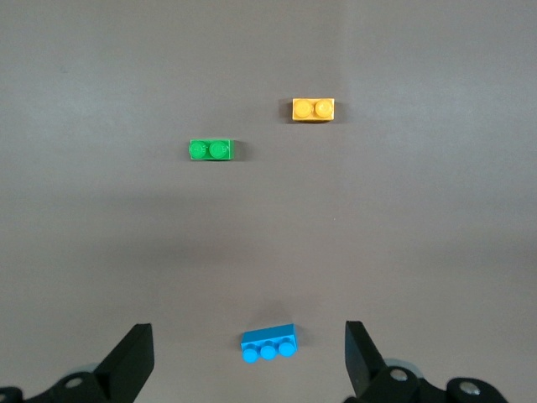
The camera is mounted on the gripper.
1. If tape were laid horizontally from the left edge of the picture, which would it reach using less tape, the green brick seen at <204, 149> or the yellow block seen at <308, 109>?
the green brick
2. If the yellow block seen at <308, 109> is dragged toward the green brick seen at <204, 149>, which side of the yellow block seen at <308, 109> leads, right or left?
left
